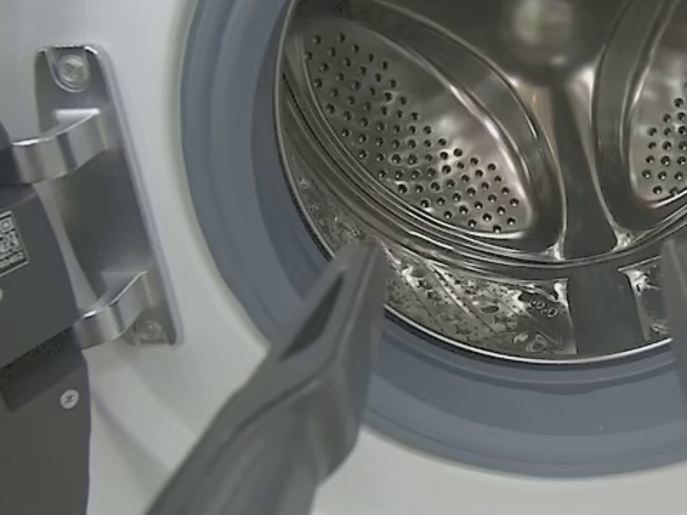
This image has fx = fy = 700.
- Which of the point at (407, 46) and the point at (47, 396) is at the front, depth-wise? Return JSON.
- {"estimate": "point at (47, 396)"}
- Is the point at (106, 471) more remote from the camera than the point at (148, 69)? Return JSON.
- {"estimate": true}
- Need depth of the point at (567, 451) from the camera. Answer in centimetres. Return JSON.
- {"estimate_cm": 37.0}
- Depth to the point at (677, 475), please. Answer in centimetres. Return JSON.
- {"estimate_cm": 36.3}
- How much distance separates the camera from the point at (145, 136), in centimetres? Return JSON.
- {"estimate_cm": 33.2}
